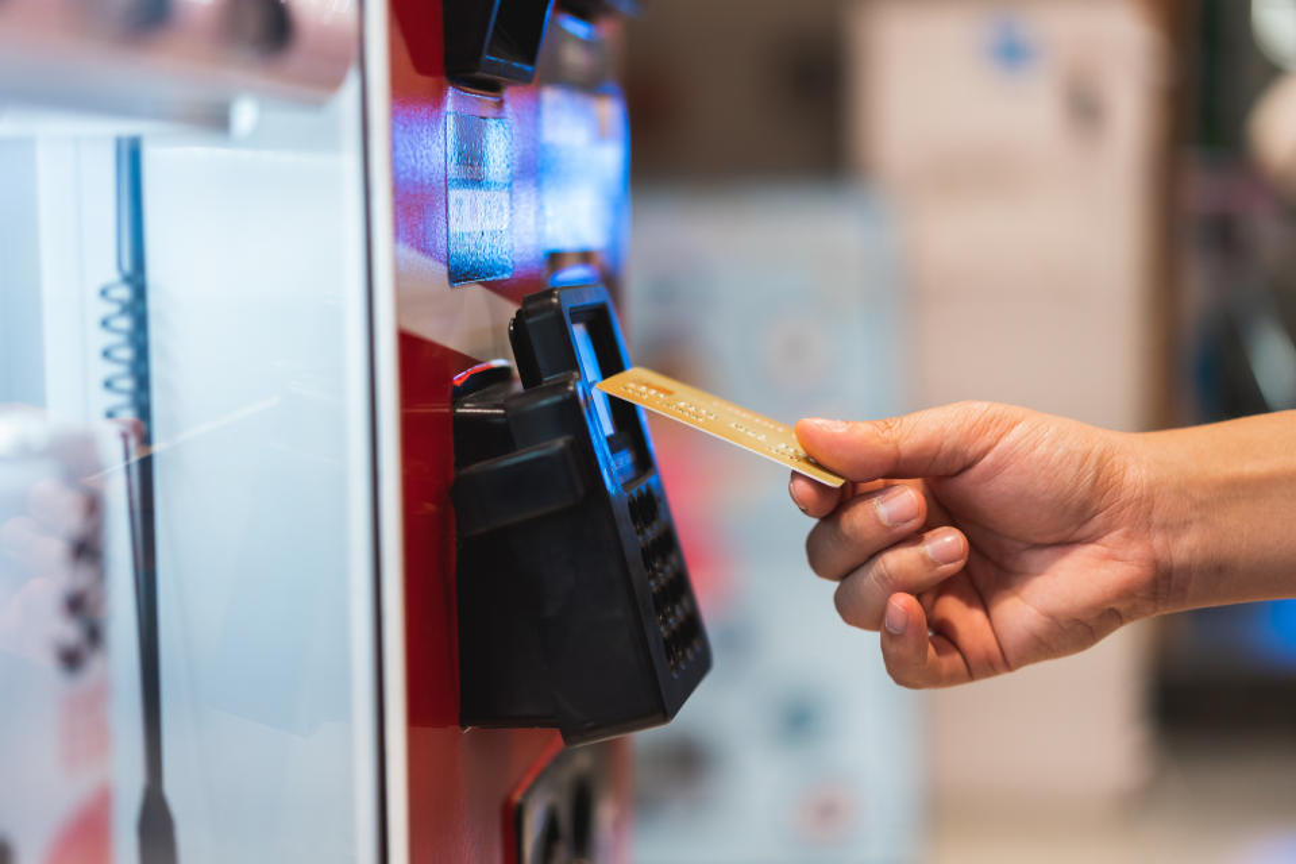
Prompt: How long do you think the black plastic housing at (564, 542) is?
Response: 5.4 inches.

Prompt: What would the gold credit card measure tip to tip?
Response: 3.4 inches.

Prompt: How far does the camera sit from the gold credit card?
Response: 23.4 inches.

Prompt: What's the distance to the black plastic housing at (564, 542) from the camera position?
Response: 21.9 inches.

